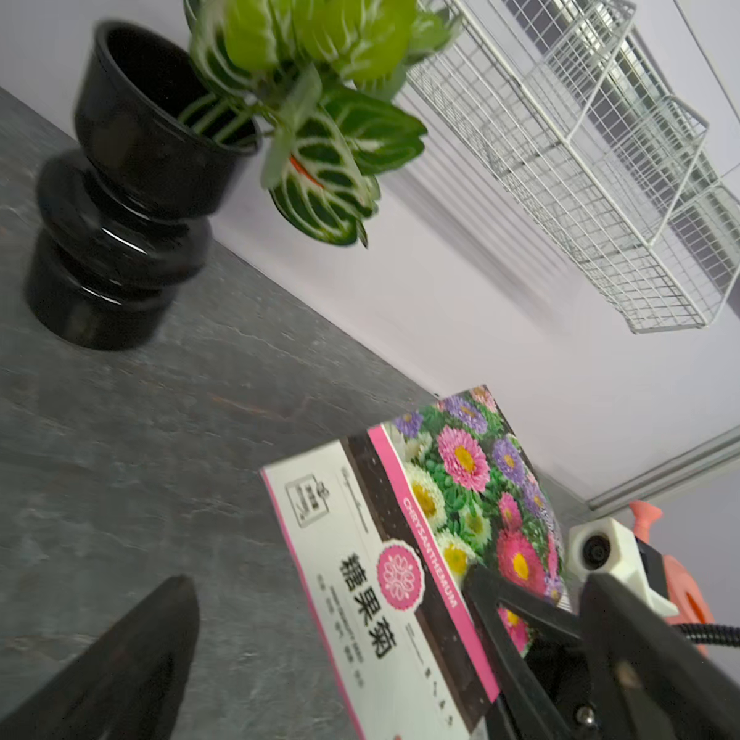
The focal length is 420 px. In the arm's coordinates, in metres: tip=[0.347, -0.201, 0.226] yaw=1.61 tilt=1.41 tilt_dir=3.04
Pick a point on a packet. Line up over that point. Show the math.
Packet: pixel (423, 543)
Spot straight below the gripper: below the picture
Gap right in the picture ~ 0.052 m
Gap up in the picture ~ 0.046 m
Picture right, in the arm's axes = (cos(yaw), sin(yaw)) = (cos(1.61), sin(1.61)) = (-0.039, 0.999)
Picture up, in the arm's axes = (-sin(yaw), cos(yaw)) = (-0.999, -0.039)
Move = gap right * picture right + gap up * picture up = 0.052 * (-0.039, 0.999) + 0.046 * (-0.999, -0.039) = (-0.048, 0.050) m
New position = tip + move = (0.347, -0.201) + (-0.048, 0.050) = (0.299, -0.151) m
Distance to move = sqrt((-0.048)**2 + 0.050**2) = 0.069 m
Lined up before moving (within 0.02 m)? 0.069 >= 0.02, so no
